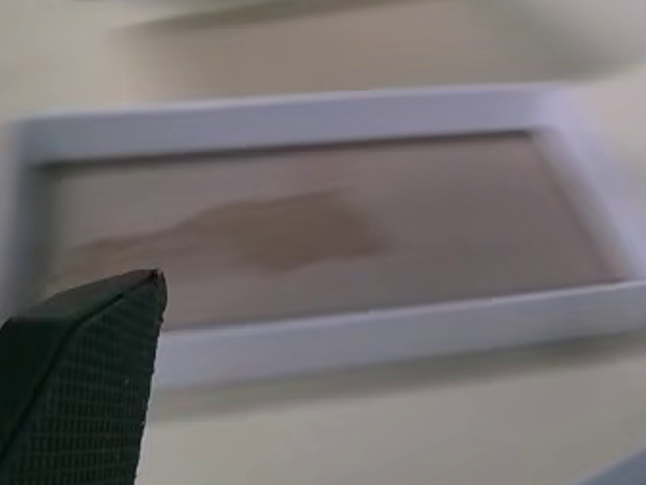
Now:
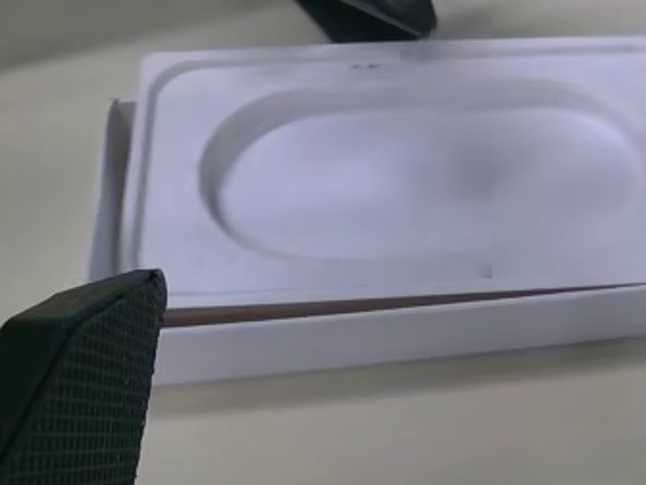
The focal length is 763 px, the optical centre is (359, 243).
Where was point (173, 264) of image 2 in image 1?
hidden
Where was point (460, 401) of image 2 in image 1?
[357, 419]
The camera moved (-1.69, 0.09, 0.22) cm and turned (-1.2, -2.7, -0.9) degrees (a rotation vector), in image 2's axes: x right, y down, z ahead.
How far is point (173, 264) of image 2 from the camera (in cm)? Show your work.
Match in image 1: hidden, so can't triangulate
Depth ≈ 19.9 cm
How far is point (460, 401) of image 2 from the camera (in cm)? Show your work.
Match in image 1: (357, 419)
Lens distortion: small
Corrected for the turn = (357, 419) rotated by (1.2, 2.7, 0.9) degrees = (390, 403)
Shift in x = 390 − 460 = -70 px
Pixels from centre = 390 − 359 = 31 px
Depth = (focal length × move right − pixels from centre × move ahead) ÷ shift = (763 × (-1.69) − 31 × 0.22) ÷ (-70) = (-1289.47 − 6.82) ÷ (-70) = -1296.29 ÷ (-70) = 18.5 cm
